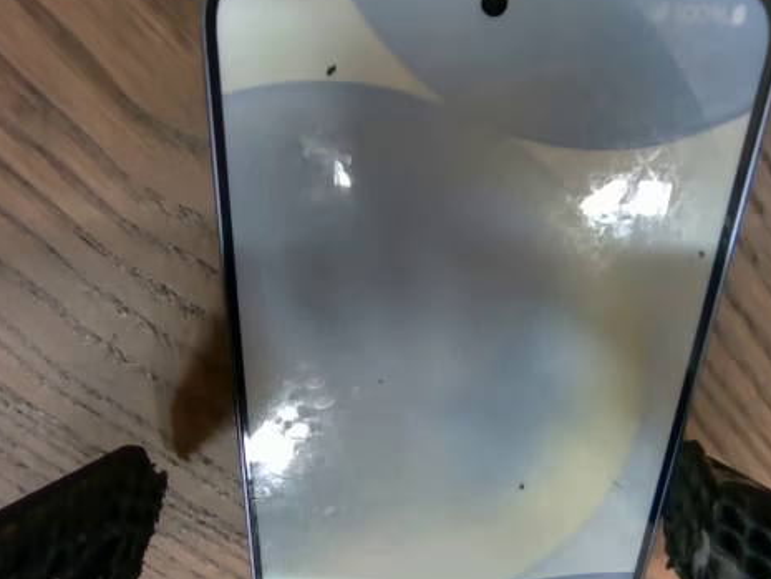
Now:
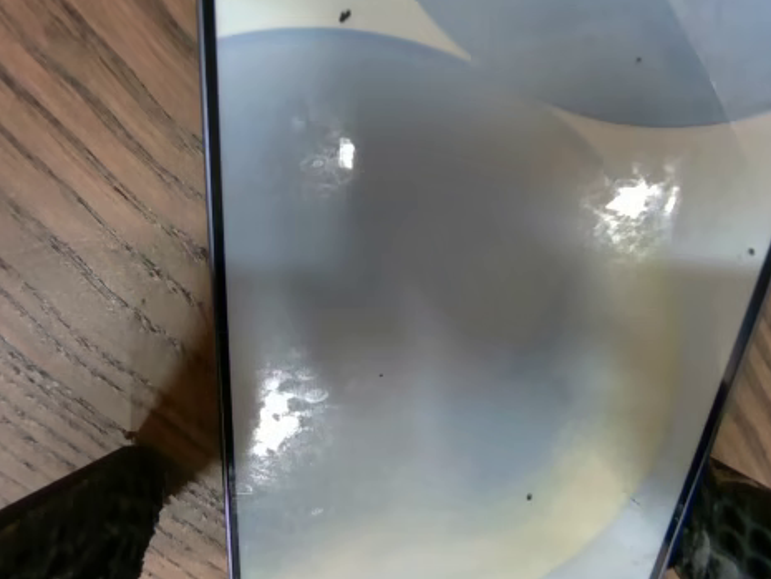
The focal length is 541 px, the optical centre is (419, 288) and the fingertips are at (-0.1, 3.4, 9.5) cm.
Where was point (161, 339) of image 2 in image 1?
[133, 368]
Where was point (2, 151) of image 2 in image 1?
out of view
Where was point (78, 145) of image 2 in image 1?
[48, 202]
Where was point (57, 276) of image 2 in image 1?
[36, 317]
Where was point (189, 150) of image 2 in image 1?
[145, 201]
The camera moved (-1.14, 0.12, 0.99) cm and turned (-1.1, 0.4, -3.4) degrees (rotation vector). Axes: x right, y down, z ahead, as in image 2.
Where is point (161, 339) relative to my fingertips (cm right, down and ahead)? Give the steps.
Same point in image 1: (133, 368)
Lens distortion: small
With the camera's turn undone = (133, 368) rotated by (1.1, -0.4, 3.4) degrees = (125, 340)
Parallax in x = 125 - 161 = -36 px
Pixels from centre = 125 - 419 = -294 px
Depth = (focal length * move right - pixels from centre * move ahead) / parallax = (541 * (-1.14) - (-294) * 0.99) / (-36) = (-616.74 - (-291.06)) / (-36) = -325.68 / (-36) = 9.0 cm
Right of the camera = (x - centre x) * depth / focal length = (161 - 419) * 9.0 / 541 = -4.3 cm
Down from the camera = (y - centre y) * depth / focal length = (339 - 288) * 9.0 / 541 = 0.8 cm
From the fingertips = (right, down, depth) - fingertips = (-4.3, 0.8, 9.0) - (-0.1, 3.4, 9.5) = (-4.2, -2.6, -0.5) cm
Would closing now pinch that exact spot? no
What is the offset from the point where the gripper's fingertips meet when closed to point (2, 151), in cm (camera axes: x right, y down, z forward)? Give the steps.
Same point in image 1: out of view, so can't triangulate
Estimated depth: about 7.7 cm
Right of the camera = (x - centre x) * depth / focal length = (2 - 419) * 7.7 / 541 = -5.9 cm
Down from the camera = (y - centre y) * depth / focal length = (151 - 288) * 7.7 / 541 = -1.9 cm
From the fingertips = (right, down, depth) - fingertips = (-5.9, -1.9, 7.7) - (-0.1, 3.4, 9.5) = (-5.8, -5.3, -1.8) cm
Would closing now pinch that exact spot? no
